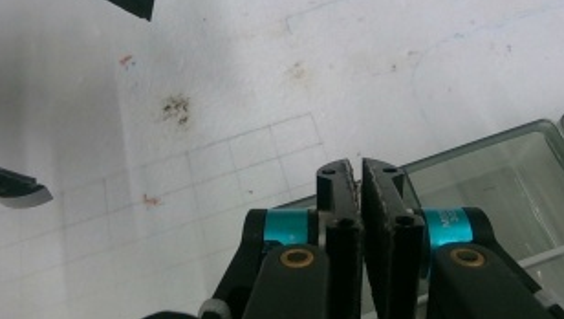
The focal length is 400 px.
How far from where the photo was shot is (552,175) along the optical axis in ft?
0.598

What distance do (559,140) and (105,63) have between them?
0.833 feet

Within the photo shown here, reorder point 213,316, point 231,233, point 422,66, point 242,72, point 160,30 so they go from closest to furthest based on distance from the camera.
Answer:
point 213,316
point 231,233
point 422,66
point 242,72
point 160,30

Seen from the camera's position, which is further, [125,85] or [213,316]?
[125,85]

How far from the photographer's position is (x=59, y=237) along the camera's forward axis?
0.710ft

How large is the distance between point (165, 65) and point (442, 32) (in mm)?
167

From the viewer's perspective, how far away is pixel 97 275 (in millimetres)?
204

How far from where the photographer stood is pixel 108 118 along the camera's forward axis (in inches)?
9.60

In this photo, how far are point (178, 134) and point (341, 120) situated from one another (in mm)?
92

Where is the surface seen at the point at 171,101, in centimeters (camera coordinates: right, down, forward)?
(-6.4, -3.4, 24.1)

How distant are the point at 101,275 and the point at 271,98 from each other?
0.421ft

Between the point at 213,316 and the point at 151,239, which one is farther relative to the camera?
the point at 151,239

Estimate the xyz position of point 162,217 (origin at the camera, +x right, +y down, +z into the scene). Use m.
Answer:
(-0.062, 0.030, 0.211)

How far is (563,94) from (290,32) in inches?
6.16

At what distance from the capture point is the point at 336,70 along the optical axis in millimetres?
230

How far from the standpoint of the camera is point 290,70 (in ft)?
0.773

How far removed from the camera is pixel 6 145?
248mm

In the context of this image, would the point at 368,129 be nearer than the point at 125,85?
Yes

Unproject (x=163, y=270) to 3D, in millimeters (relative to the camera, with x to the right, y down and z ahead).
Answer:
(-58, 55, 199)

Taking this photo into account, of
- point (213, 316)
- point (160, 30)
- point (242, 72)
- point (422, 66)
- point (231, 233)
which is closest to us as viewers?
point (213, 316)

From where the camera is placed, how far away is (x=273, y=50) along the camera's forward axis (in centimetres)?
24.4

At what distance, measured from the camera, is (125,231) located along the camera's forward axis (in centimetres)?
21.1
